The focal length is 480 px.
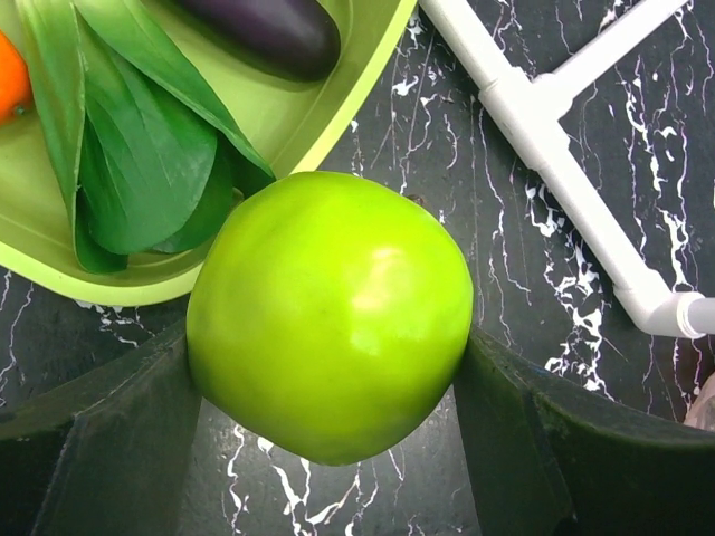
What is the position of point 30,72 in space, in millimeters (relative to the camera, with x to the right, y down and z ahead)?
(-156, -94, 222)

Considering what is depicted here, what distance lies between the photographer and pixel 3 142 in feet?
0.836

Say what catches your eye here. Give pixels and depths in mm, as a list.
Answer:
- leafy vegetable (140, 146): 210 mm
- green apple (330, 314): 105 mm

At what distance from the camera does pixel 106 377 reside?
9.4cm

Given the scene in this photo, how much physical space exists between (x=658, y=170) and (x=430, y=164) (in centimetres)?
21.3

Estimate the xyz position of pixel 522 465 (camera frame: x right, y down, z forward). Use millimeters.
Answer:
(31, 37, 91)

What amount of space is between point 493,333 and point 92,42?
301mm

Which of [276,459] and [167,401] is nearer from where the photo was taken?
[167,401]

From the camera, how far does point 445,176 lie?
34.9 cm

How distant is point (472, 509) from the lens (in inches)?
13.45

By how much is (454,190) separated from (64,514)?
0.319 m

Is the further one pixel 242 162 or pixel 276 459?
pixel 276 459

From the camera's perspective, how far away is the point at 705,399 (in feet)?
1.275

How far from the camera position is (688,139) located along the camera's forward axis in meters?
0.428

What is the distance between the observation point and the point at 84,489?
0.071m

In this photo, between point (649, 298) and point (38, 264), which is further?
point (649, 298)

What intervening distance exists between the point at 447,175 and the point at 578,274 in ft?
0.435

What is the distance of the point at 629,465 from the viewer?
0.058 m
